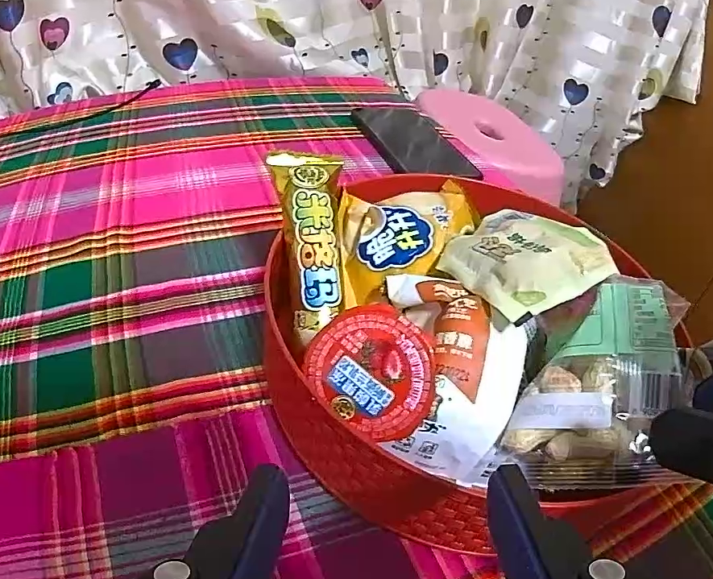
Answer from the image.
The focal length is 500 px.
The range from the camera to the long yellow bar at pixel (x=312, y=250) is 21.3 cm.
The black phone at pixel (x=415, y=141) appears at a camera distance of 45.7 cm.
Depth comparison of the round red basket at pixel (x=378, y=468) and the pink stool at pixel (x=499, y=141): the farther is the pink stool.
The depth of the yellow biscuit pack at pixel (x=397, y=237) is 22.8 cm.
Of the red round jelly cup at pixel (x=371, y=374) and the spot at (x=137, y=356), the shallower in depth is the red round jelly cup at pixel (x=371, y=374).
